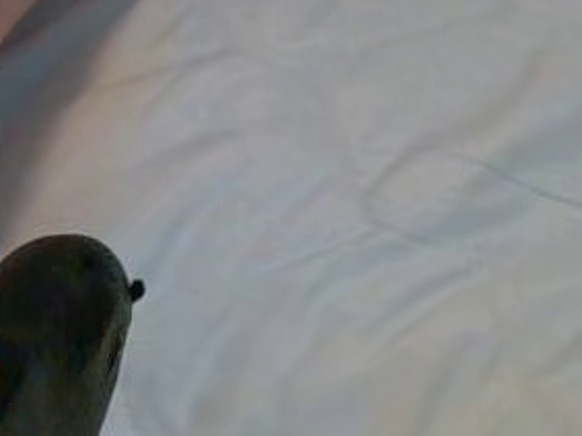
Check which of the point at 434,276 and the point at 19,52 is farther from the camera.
point at 19,52

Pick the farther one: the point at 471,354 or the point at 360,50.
point at 360,50

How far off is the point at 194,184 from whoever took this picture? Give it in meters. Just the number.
0.302

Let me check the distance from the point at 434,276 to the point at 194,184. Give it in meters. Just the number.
0.093

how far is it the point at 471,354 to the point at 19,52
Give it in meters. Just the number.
0.225

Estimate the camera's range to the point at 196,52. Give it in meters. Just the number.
0.347

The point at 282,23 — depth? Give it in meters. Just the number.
0.356

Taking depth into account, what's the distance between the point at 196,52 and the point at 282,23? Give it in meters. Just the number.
0.039

